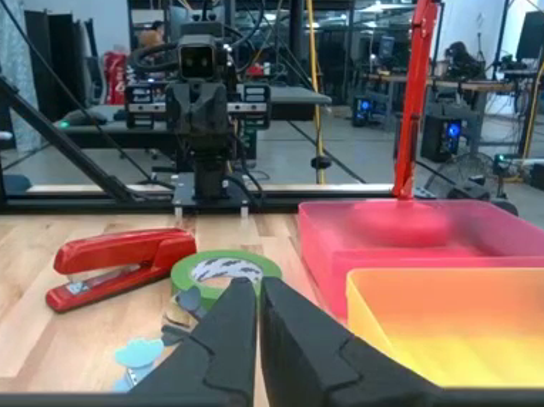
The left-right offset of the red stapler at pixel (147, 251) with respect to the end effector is 3 in left.
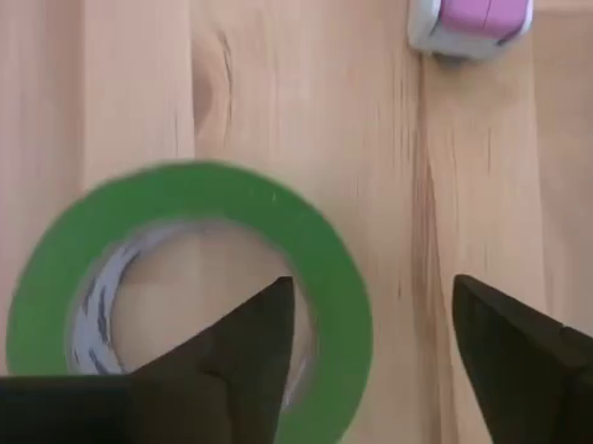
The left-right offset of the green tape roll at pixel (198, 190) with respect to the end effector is 2 in left.
